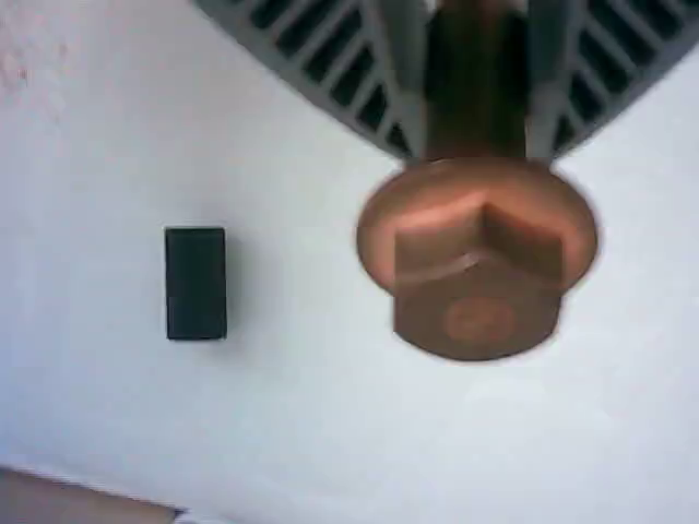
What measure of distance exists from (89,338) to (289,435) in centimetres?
12.7

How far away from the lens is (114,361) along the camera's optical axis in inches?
10.85

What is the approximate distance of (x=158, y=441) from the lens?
28.2cm

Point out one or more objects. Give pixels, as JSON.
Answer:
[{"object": "copper bolt", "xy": [478, 257]}]

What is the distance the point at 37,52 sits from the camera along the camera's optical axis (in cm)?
26.3

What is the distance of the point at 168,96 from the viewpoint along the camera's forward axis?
27.9 centimetres

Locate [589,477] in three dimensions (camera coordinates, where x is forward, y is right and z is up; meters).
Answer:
(0.345, 0.174, -0.154)

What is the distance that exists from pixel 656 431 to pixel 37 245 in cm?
42.2

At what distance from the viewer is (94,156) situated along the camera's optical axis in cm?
27.1

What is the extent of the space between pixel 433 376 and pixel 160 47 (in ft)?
0.83

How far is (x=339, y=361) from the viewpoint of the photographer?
12.01 inches

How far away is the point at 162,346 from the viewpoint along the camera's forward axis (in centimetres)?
28.1

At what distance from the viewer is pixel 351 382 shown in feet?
1.01

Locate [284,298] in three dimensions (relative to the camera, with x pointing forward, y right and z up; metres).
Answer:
(0.296, -0.032, -0.026)

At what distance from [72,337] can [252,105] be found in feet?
0.54
